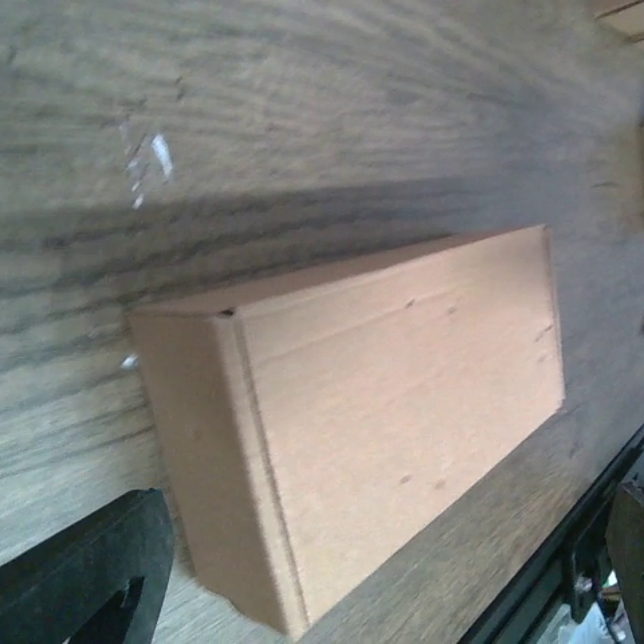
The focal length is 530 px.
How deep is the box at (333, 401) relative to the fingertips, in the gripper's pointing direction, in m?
approx. 0.054 m
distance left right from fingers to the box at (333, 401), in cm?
left: 1.6 cm
